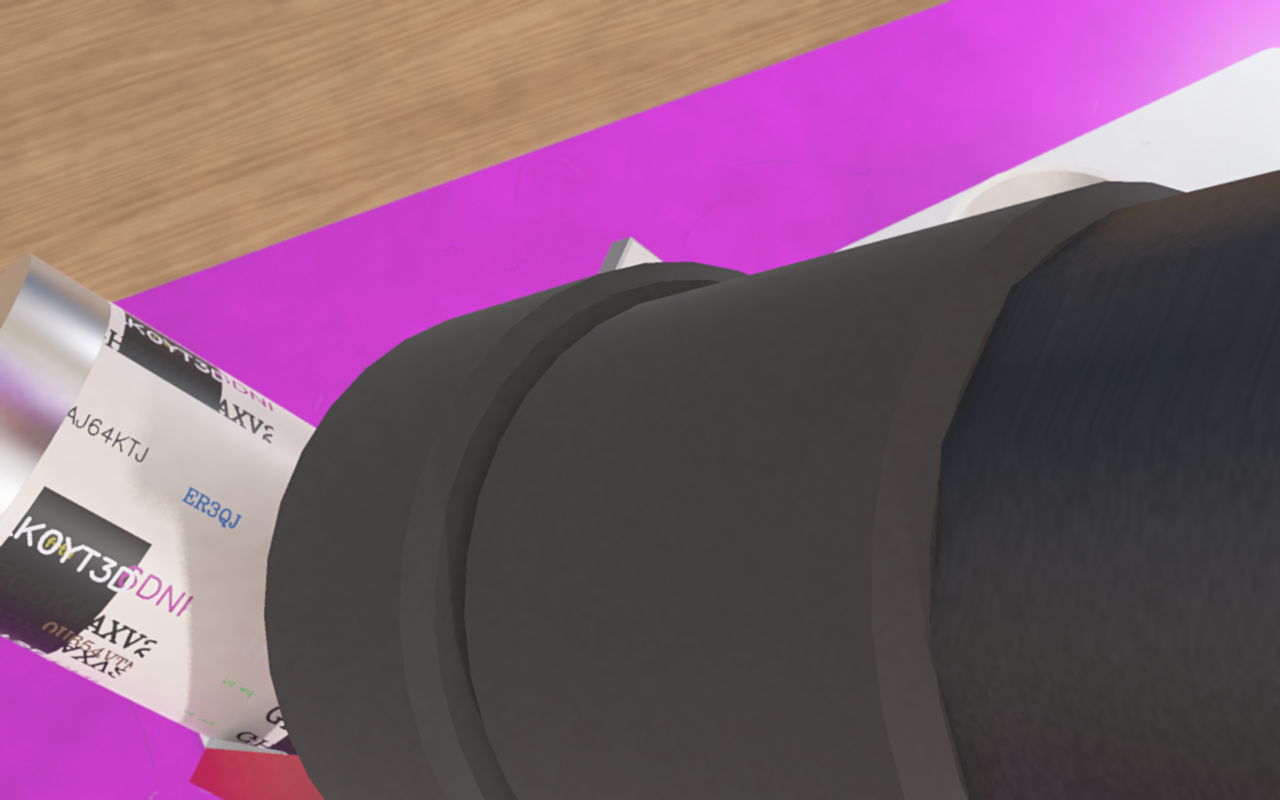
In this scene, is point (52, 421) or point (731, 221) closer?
point (52, 421)

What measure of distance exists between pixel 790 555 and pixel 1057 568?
2.4 cm

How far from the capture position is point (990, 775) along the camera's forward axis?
0.114 m

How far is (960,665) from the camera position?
0.113 metres

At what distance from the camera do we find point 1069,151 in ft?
2.148

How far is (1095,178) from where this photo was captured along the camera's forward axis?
1.788 feet

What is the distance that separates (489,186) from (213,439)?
39.6cm

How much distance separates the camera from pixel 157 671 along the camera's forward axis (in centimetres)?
26.6

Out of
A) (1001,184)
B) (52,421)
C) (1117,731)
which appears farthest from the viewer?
(1001,184)

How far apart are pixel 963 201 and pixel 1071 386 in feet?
1.445

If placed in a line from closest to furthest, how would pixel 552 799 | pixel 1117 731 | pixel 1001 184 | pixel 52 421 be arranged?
pixel 1117 731 → pixel 552 799 → pixel 52 421 → pixel 1001 184

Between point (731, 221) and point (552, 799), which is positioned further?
point (731, 221)

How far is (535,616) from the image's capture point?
6.11 inches

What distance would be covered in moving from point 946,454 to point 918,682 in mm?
17

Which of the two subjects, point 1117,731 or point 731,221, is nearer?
point 1117,731

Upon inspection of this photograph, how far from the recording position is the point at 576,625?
0.149 m

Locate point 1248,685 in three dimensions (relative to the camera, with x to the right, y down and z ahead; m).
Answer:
(0.036, 0.017, 0.094)

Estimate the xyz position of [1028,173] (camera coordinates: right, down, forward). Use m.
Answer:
(0.134, -0.078, 0.545)

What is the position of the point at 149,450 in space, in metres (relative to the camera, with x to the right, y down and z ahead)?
(-0.080, 0.008, 0.255)

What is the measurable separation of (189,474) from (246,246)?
4.795 feet

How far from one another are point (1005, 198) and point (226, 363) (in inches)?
11.76

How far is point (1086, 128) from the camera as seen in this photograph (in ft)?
2.171

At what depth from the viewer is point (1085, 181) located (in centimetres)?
54.7
